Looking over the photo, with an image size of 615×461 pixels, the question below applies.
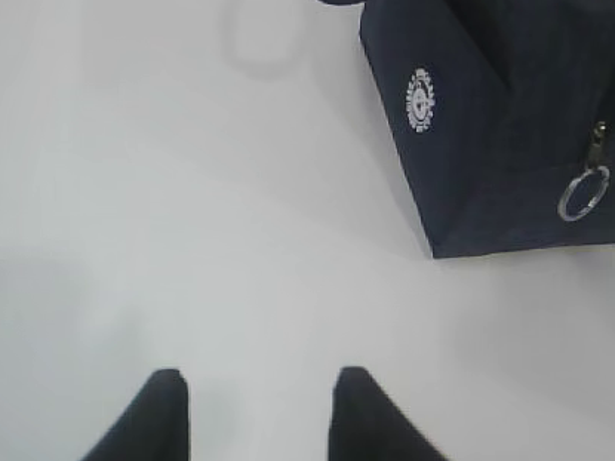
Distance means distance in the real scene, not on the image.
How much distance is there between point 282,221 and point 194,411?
0.426 ft

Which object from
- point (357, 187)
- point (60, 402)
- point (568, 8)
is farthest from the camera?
point (357, 187)

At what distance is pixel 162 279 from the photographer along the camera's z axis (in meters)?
0.42

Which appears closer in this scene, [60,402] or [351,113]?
[60,402]

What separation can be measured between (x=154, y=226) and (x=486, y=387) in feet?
0.69

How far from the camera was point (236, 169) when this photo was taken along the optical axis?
1.542 ft

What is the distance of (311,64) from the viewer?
20.91 inches

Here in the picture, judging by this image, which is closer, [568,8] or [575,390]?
[568,8]

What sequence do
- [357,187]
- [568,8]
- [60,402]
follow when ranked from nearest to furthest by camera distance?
1. [568,8]
2. [60,402]
3. [357,187]

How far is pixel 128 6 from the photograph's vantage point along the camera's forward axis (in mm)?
578

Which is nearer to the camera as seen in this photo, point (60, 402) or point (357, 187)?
point (60, 402)

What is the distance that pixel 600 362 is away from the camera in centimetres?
38.8

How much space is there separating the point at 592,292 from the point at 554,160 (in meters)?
0.10

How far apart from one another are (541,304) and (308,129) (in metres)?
0.18

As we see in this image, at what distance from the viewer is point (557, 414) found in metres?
0.37

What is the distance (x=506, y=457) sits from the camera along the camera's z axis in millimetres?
357

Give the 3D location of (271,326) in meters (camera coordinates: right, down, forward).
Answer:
(-0.020, 0.053, 0.400)

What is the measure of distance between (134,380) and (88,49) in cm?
28.5

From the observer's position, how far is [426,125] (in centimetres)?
40.2

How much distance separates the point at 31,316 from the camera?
15.96 inches

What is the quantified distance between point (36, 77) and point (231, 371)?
28.8cm

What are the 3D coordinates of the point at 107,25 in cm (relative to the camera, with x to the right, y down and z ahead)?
(-15.8, -16.1, 56.5)

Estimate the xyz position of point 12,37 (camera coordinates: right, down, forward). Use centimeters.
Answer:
(-23.2, -15.2, 55.8)
